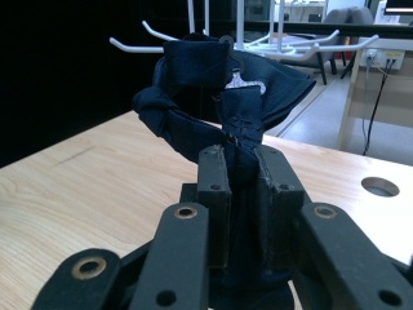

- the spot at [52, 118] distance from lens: 1.093 m.
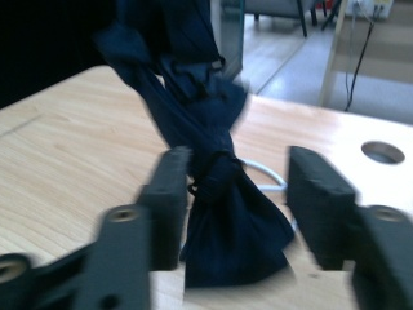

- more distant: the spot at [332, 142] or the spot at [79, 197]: The spot at [332, 142].
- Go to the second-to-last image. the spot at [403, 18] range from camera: 1.532 m.
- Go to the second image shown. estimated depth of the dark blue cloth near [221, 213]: 0.116 m.
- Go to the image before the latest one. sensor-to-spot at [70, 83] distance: 1.124 m.
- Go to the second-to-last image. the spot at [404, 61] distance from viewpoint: 1.178 m.
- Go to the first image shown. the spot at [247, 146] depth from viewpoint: 0.101 m.
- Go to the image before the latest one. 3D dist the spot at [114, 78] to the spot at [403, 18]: 1.605 m.
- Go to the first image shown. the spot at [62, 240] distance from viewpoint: 0.331 m.
